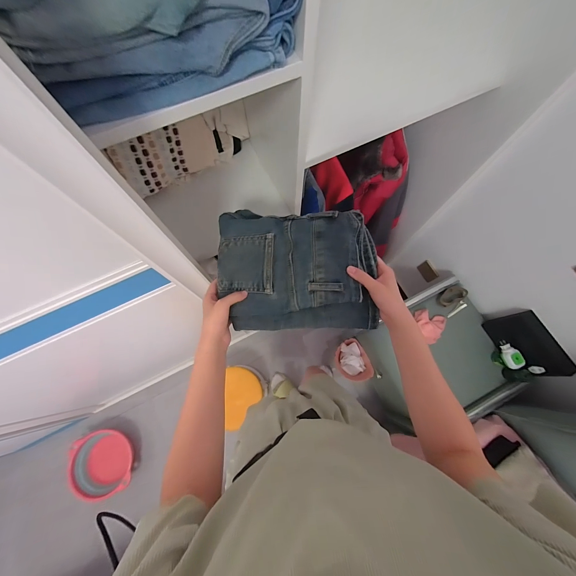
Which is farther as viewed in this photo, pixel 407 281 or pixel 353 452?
pixel 407 281

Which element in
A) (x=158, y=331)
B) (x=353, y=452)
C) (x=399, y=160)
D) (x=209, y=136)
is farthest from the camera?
(x=158, y=331)

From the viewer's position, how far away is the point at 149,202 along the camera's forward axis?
2.144 feet

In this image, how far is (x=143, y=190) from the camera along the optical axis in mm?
614

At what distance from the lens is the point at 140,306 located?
4.645 ft

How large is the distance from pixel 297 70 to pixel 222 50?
0.346 feet

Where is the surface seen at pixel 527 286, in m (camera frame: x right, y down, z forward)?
(0.793, -0.006, 0.839)

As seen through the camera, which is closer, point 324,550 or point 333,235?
point 324,550

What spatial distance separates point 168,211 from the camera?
695 mm

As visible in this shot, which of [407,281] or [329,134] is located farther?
[407,281]

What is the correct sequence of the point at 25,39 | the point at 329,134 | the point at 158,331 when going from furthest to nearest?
the point at 158,331
the point at 329,134
the point at 25,39

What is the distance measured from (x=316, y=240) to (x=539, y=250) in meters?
0.795

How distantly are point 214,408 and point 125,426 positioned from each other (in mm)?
1191

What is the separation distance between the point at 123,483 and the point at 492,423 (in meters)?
1.484

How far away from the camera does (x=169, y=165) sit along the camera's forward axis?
0.624m

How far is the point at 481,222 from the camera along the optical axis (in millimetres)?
908

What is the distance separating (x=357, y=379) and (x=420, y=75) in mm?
1093

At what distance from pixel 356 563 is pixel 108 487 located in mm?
1451

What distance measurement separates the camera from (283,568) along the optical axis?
0.185 m

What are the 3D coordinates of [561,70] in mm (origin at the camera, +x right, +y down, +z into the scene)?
(528, -420, 490)

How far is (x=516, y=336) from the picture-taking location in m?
0.838

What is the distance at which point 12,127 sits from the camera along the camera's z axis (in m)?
0.176

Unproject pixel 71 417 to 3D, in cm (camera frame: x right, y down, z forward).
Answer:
(-104.3, 62.3, 122.2)
